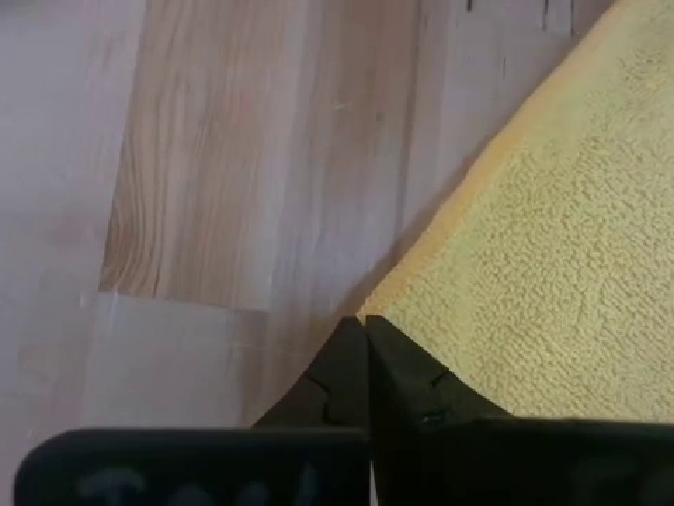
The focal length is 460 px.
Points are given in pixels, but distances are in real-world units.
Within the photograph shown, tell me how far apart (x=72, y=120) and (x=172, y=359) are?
6.7 cm

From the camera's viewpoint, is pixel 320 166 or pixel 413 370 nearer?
pixel 413 370

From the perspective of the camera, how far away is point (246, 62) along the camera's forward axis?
4.94 inches

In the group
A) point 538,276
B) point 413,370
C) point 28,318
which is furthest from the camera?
point 538,276

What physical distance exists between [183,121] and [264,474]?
0.106 m

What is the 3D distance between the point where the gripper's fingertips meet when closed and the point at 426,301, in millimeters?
26

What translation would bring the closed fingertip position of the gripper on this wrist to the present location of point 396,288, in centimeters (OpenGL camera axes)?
(1.2, 0.9, -1.6)

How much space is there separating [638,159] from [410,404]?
12.1 centimetres

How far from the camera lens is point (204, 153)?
0.396 feet

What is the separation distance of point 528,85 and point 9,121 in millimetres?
149

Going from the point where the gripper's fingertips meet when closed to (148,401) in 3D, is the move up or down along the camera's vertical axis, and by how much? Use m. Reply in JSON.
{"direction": "down", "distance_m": 0.018}

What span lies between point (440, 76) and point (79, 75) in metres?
0.102

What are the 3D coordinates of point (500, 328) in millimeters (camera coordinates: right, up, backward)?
(45, -21, -129)

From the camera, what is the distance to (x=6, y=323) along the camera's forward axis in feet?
0.348

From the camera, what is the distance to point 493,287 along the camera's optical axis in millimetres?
130

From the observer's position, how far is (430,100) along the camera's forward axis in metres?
0.138

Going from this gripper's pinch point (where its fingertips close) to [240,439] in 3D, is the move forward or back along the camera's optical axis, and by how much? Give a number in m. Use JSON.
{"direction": "back", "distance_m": 0.075}

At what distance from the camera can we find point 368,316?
10.7 centimetres

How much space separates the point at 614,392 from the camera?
13.4cm

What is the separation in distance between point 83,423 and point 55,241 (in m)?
0.046

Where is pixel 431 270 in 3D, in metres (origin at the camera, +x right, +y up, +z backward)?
(0.026, -0.005, -0.127)

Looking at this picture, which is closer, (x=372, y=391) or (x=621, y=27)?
(x=372, y=391)

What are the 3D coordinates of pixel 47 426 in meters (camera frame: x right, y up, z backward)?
(-0.071, -0.042, -0.106)

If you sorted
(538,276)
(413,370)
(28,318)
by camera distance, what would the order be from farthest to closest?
1. (538,276)
2. (28,318)
3. (413,370)

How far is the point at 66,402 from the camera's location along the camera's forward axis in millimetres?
108

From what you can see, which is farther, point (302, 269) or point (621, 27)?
point (621, 27)

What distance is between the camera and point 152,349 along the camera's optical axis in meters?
0.114
